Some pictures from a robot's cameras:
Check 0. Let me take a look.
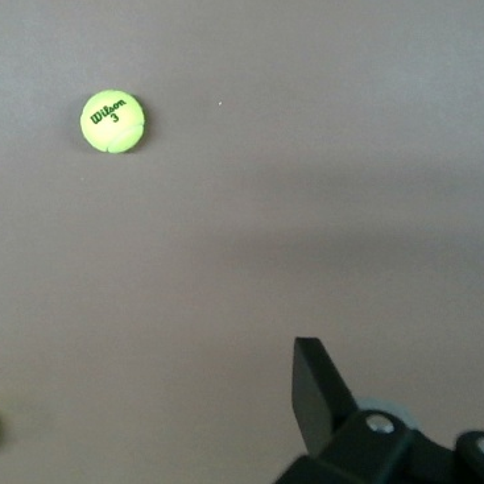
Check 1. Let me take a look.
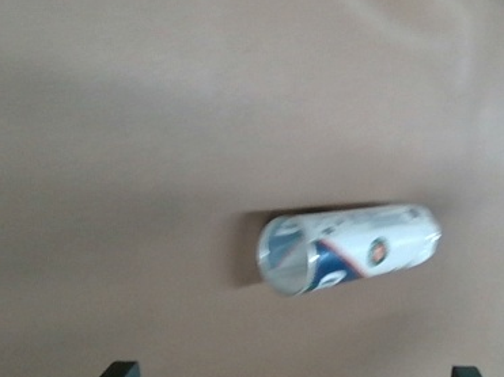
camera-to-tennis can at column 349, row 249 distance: 52 cm.
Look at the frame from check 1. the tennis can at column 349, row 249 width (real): 7 cm.
